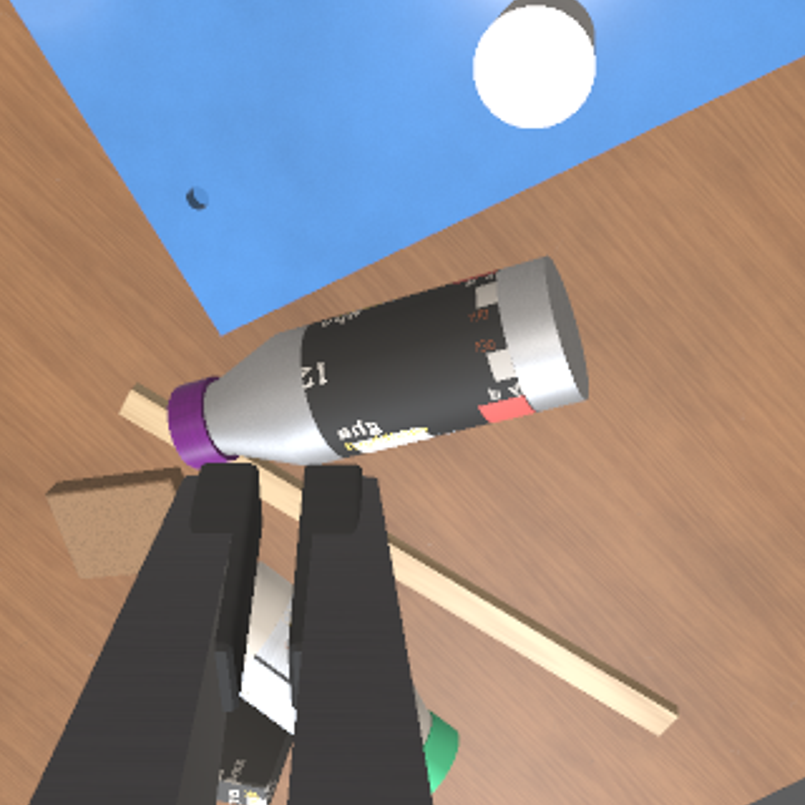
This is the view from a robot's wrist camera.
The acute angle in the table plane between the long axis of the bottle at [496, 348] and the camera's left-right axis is 21 deg.
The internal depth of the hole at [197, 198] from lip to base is 0.6cm.
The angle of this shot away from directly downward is 30 deg.
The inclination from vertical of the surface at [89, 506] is 90 deg.
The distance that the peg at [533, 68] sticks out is 4.9cm.
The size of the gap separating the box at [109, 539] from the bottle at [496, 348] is 2.9cm.
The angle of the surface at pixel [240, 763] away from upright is 0 deg.
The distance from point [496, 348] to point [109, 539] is 19.0cm.
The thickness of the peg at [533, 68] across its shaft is 3.0cm.
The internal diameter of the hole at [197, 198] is 0.8cm.
